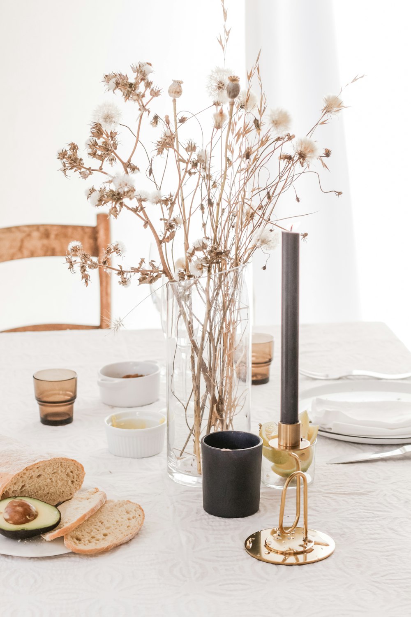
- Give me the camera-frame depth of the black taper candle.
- Around 4 ft
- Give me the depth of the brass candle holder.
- Around 4 ft
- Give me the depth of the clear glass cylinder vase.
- Around 4 ft
